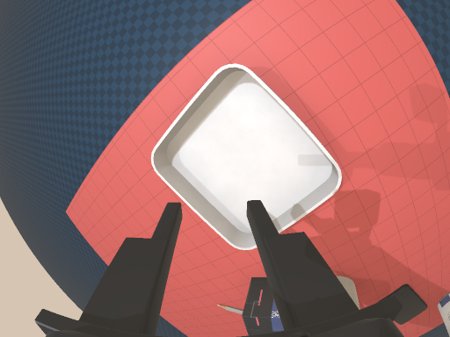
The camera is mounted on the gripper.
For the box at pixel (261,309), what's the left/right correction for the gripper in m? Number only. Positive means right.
+0.06
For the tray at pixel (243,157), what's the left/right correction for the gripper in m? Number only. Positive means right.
+0.04
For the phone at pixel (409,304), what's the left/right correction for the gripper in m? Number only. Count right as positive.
+0.37
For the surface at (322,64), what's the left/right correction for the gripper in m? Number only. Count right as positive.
+0.11
